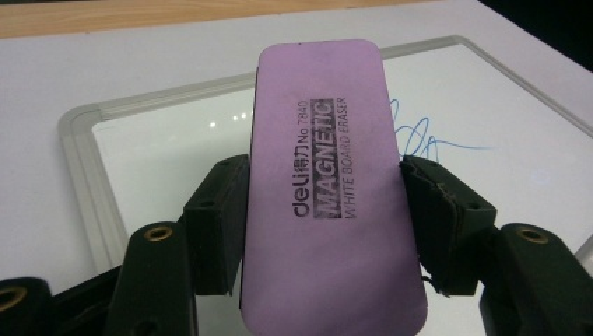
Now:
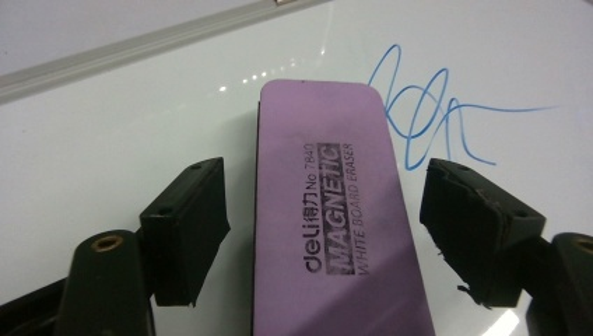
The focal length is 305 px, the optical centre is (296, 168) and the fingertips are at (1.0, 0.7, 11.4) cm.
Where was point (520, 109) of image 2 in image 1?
[474, 147]
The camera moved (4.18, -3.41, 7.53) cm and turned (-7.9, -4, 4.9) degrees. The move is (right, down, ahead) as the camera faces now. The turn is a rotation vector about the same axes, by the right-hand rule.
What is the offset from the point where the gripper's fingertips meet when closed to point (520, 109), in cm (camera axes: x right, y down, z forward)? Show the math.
In image 1: (474, 147)
Lens distortion: small
Without the rotation = (474, 147) rotated by (7.9, 4, -4.9) degrees = (504, 85)
Disparity in y = 85 − 109 = -24 px
Pixels from centre = 85 − 168 = -83 px
Depth = (focal length × move down − pixels from centre × move ahead) / disparity = (305 × (-3.41) − (-83) × 7.53) / (-24) = (-1040.05 − (-624.99)) / (-24) = -415.06 / (-24) = 17.3 cm
Right of the camera ≈ 12.9 cm
Down from the camera ≈ -3.4 cm
From the fingertips = (right, down, depth) − fingertips = (12.9, -3.4, 17.3) − (1.0, 0.7, 11.4) = (11.9, -4.1, 5.9) cm
Between the fingers? no
